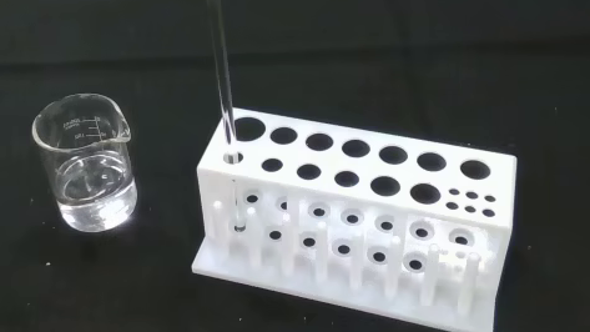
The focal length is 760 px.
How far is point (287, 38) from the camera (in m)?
0.83
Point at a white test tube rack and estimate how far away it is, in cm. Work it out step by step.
Location: (371, 222)
Edge pixels: (200, 191), (506, 249)
Apparent size = sqrt((506 - 200)^2 + (249 - 191)^2) = 311 px
Real size: about 22.6 cm
Distance = focal length * real size / apparent size = 760 * 22.6 / 311 = 55.2 cm
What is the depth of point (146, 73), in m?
0.79
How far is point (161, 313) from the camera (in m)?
0.57
